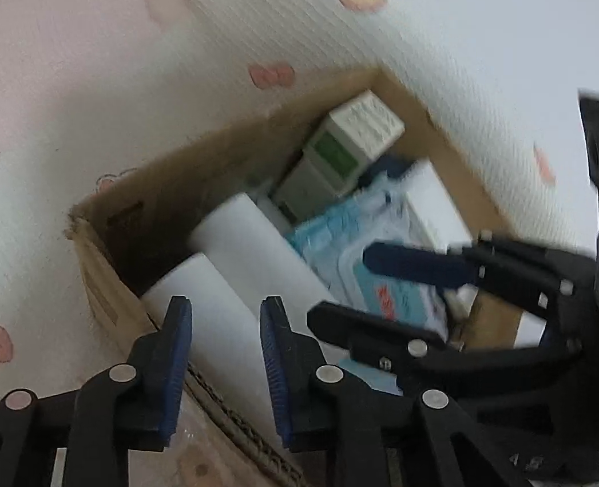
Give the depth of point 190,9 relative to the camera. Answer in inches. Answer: I'd say 13.7 in.
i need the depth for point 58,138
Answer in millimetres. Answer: 295 mm from the camera.
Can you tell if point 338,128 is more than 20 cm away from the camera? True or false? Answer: true
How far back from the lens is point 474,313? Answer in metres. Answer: About 0.298 m from the camera.
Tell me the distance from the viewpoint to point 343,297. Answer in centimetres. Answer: The camera is 23.5 cm from point 343,297.
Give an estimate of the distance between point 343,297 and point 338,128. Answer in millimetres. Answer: Close to 126 mm.
